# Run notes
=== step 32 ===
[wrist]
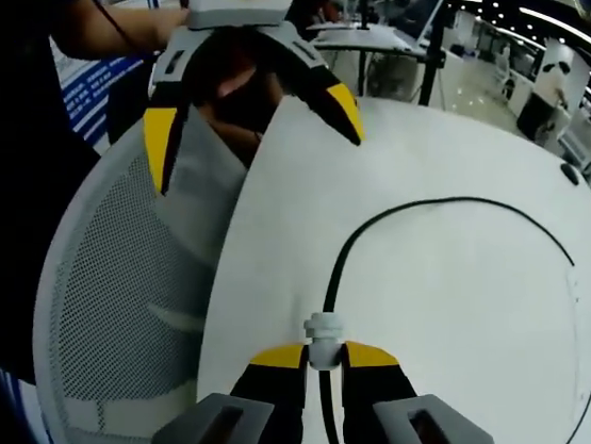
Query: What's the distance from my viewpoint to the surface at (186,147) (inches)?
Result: 10.4
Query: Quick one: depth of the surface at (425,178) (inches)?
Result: 12.0
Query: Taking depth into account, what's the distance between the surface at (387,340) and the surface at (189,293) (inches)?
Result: 9.1
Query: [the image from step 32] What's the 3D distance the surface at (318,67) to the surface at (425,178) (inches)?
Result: 9.8
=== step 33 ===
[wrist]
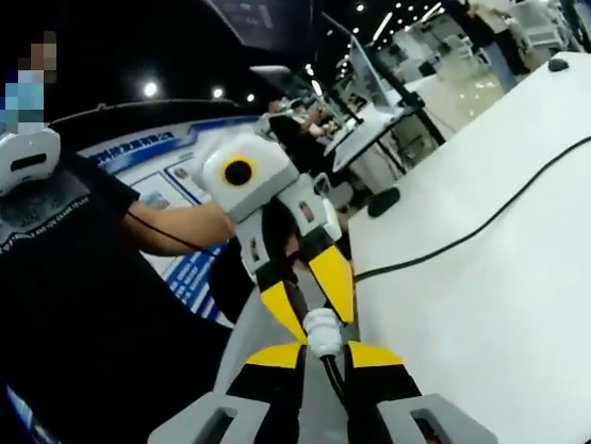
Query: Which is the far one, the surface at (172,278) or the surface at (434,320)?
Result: surface at (172,278)
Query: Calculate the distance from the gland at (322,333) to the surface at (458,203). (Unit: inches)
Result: 14.2
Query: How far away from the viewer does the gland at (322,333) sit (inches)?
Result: 4.2
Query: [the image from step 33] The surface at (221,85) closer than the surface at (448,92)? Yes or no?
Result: no
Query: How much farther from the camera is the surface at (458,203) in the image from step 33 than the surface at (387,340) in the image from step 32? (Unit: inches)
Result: 5.4
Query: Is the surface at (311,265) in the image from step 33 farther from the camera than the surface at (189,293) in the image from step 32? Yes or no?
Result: no
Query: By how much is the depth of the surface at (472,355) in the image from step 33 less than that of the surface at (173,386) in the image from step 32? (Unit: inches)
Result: 1.5
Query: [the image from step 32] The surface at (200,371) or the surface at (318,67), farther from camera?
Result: surface at (200,371)
